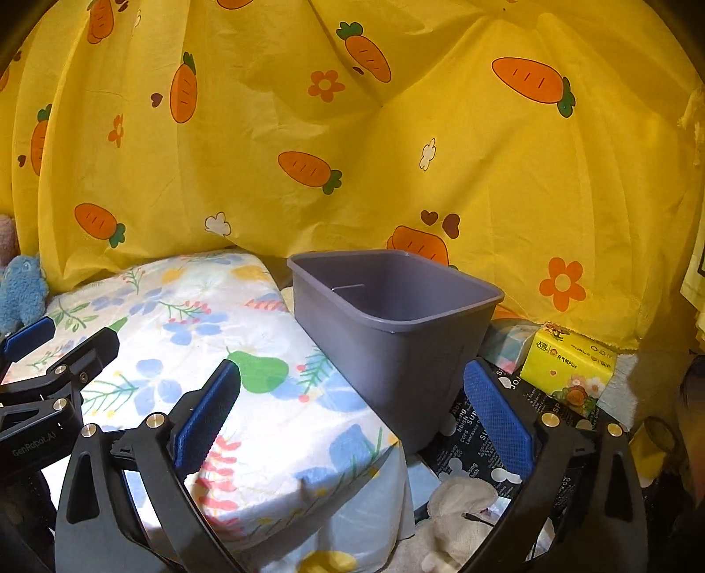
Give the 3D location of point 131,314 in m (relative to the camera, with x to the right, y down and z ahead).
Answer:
(-0.387, 0.045, 0.366)

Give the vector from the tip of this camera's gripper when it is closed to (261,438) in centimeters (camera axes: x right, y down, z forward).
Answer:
(-7.8, 9.3, 7.1)

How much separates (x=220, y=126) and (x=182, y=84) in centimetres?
14.7

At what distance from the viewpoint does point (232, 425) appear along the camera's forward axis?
0.210m

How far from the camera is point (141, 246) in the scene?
1.676 ft

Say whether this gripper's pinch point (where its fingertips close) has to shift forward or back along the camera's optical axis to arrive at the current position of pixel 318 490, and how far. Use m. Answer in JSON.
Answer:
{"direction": "forward", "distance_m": 0.038}

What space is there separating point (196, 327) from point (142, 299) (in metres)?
0.191

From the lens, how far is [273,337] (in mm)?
337

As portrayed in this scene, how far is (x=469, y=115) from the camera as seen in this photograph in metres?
0.387

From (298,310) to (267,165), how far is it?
1.328ft

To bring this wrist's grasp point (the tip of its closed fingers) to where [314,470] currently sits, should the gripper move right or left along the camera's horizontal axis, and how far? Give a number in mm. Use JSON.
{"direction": "left", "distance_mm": 29}

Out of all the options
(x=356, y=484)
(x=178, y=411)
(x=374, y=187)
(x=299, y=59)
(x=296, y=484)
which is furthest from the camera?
(x=374, y=187)

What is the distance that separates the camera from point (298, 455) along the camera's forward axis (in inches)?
7.44

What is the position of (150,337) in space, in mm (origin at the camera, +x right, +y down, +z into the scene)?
(-291, 71, 313)

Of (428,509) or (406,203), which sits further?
(406,203)

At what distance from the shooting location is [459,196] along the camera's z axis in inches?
18.31

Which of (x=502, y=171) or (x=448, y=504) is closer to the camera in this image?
(x=448, y=504)

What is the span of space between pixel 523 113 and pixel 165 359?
63.2cm

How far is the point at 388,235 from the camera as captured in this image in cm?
63.3

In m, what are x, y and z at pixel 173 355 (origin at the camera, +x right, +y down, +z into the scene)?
(-0.226, 0.086, 0.288)

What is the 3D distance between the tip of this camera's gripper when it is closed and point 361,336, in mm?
109

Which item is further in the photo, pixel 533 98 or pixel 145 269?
pixel 145 269

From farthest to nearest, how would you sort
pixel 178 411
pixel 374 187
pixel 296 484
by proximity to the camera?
1. pixel 374 187
2. pixel 296 484
3. pixel 178 411

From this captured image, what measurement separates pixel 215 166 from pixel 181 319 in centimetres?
33.7

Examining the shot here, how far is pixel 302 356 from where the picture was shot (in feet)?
1.002

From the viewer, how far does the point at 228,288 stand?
44.7cm

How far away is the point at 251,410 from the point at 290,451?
0.201ft
